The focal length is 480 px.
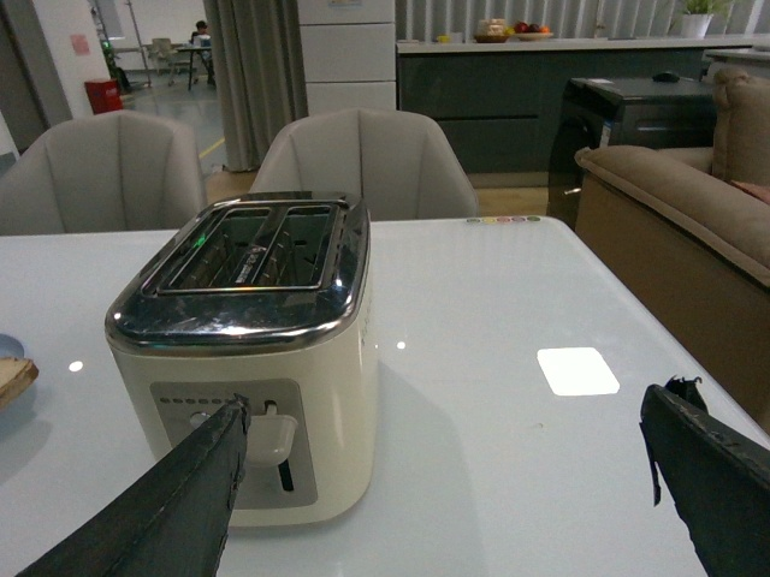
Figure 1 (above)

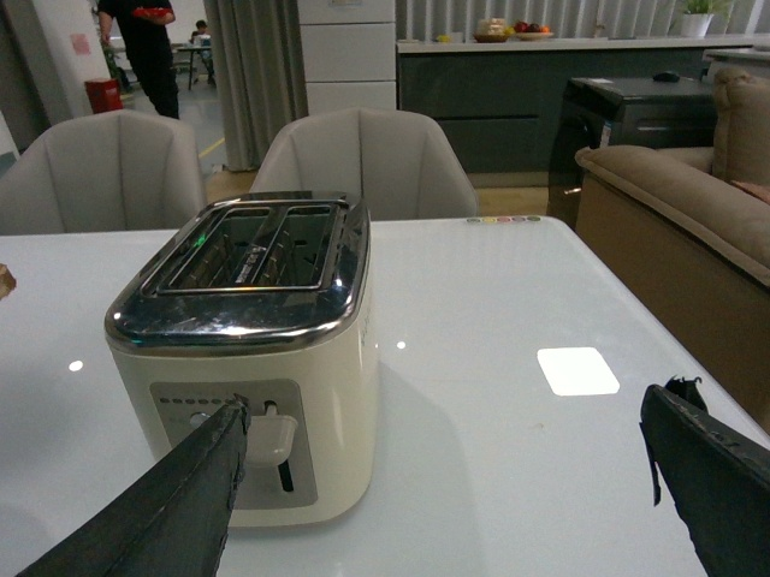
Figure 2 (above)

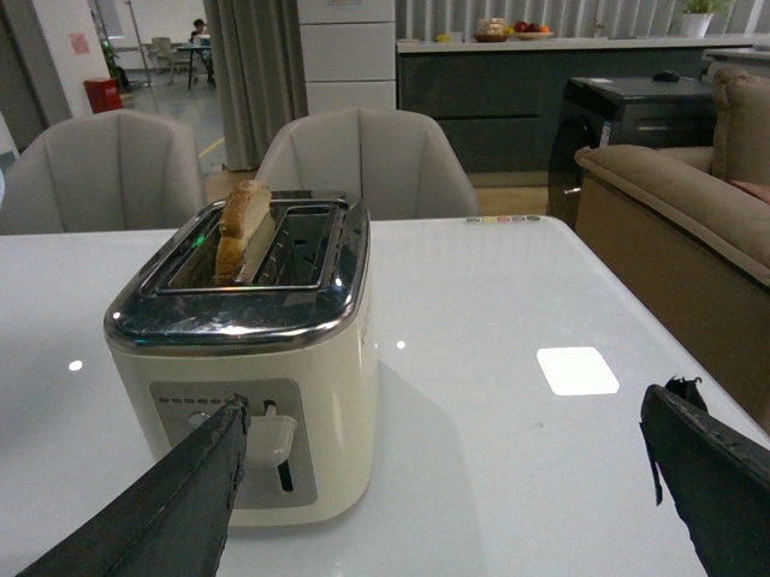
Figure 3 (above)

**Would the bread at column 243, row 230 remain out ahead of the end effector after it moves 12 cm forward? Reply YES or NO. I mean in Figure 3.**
YES

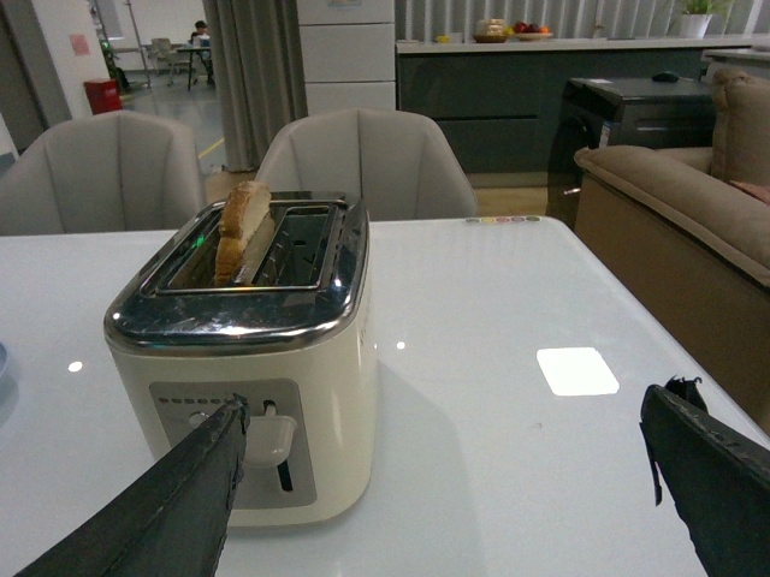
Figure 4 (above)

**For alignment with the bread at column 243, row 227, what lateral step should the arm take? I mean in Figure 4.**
left: 11.0 cm

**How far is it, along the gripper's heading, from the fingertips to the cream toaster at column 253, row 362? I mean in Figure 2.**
12.6 cm

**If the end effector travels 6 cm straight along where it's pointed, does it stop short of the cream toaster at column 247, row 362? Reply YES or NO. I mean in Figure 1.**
YES

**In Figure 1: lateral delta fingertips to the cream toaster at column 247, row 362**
left: 8.3 cm

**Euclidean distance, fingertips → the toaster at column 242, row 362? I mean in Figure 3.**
17.6 cm

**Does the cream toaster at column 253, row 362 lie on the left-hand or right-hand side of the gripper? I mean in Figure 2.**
left

